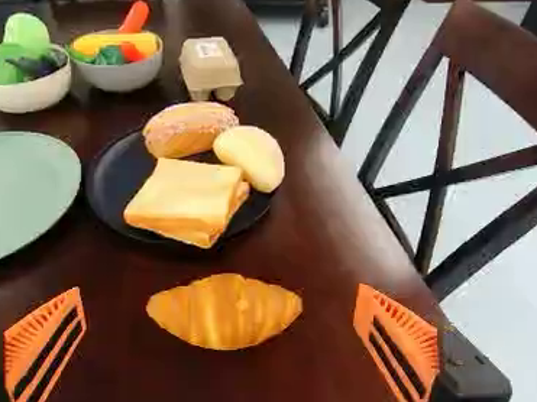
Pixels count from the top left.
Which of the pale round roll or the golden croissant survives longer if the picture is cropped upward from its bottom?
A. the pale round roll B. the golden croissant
A. the pale round roll

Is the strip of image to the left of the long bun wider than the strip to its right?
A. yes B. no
B. no

